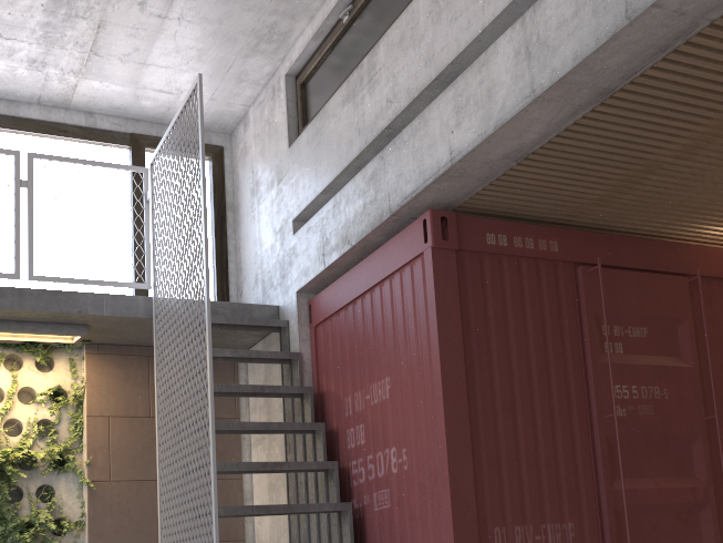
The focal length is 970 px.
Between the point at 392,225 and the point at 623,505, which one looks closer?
the point at 623,505

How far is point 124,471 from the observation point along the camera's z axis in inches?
296

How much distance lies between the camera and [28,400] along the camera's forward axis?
7764 millimetres

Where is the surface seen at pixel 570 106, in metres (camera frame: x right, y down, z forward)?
(1.00, -0.77, 4.70)

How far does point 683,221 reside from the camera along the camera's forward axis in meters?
6.28

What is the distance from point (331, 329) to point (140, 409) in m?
1.85

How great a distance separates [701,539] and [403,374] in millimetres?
2161

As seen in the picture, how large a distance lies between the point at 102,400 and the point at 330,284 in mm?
2059

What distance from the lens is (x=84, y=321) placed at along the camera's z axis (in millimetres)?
7149

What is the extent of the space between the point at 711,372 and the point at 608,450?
93 centimetres

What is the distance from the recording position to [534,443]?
5.55 meters

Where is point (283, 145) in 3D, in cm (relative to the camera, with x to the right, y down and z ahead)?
(-59, -95, 775)

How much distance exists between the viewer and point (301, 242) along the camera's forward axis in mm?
7261

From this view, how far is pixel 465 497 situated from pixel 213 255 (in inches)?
162

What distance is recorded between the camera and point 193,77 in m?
8.07

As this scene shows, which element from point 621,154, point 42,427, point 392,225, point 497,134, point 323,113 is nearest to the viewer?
point 497,134

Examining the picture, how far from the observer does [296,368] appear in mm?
7190

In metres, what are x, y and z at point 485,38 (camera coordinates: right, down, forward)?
(0.64, -1.19, 5.17)

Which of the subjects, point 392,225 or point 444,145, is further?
point 392,225

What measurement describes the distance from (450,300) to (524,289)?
56 centimetres

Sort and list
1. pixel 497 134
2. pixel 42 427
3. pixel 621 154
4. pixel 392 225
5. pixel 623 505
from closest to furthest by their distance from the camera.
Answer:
1. pixel 497 134
2. pixel 621 154
3. pixel 623 505
4. pixel 392 225
5. pixel 42 427

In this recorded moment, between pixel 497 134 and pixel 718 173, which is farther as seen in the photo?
pixel 718 173

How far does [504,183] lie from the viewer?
5.55 m
